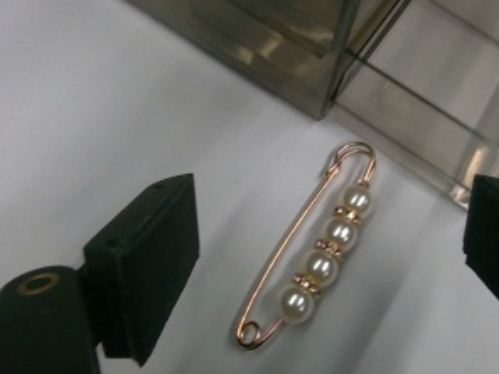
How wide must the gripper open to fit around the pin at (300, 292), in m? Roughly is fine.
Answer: 0.02 m
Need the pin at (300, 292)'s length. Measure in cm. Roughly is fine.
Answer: 8 cm
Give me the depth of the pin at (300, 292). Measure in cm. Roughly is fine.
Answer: 11 cm
